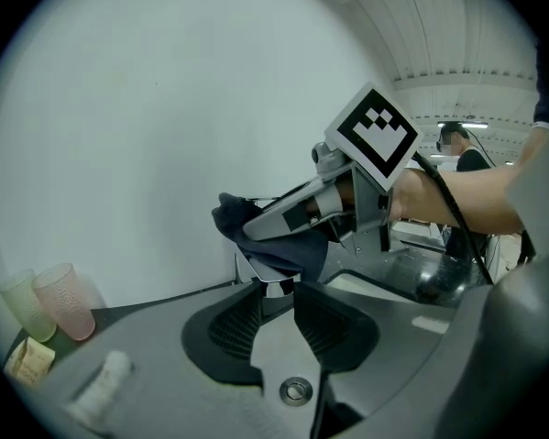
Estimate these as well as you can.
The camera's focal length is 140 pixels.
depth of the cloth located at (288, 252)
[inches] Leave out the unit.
5.5
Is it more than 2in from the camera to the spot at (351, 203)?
Yes
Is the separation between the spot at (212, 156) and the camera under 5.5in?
No
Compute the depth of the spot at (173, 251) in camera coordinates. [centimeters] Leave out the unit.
20.3
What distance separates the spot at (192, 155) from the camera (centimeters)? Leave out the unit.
19.9
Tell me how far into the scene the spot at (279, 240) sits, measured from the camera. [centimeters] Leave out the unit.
14.0
